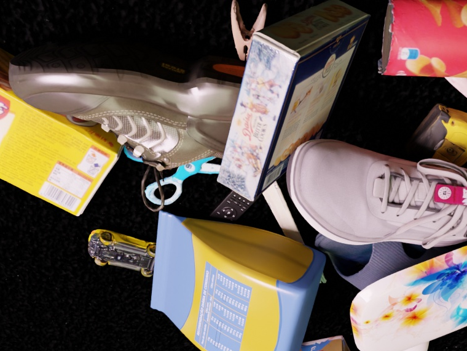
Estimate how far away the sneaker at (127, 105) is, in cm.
55.6
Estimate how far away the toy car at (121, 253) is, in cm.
72.5
